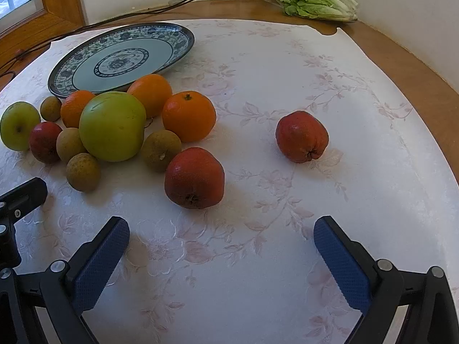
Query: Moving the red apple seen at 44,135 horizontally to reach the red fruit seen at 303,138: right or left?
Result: right
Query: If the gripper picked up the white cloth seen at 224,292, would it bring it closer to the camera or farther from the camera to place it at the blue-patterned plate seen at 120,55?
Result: farther
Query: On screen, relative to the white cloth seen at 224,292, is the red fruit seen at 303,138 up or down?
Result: up
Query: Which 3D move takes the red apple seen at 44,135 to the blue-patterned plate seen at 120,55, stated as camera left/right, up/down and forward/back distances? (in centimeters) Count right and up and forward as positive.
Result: +0.1, +11.1, +11.3
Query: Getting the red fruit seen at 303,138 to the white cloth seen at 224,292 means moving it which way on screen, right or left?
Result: left
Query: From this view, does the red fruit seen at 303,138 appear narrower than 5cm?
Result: Yes
